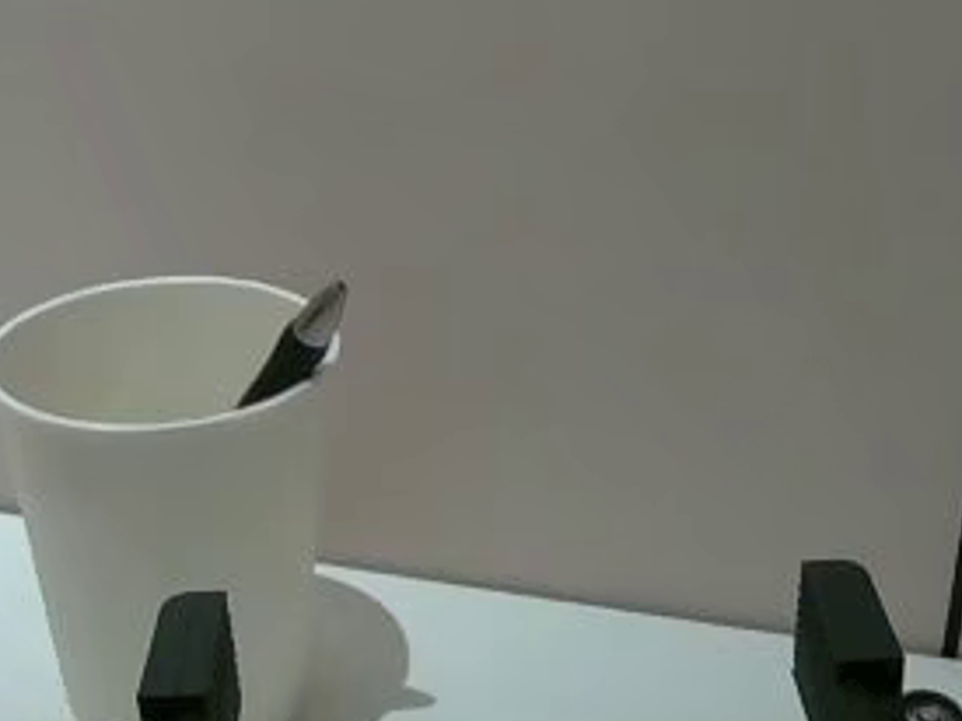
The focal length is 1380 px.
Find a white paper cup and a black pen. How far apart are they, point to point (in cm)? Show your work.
White paper cup: pixel (155, 488), depth ≈ 31.5 cm
Black pen: pixel (309, 330), depth ≈ 32.7 cm
Difference in the image plane ≈ 4.9 cm
Depth difference = 32.7 - 31.5 = 1.2 cm
Total distance = √(difference in the image plane² + depth difference²) = √(4.9² + 1.2²) = 5.0 cm
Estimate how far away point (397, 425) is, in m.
0.433
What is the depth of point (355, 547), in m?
0.451
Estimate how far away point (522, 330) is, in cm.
41.3
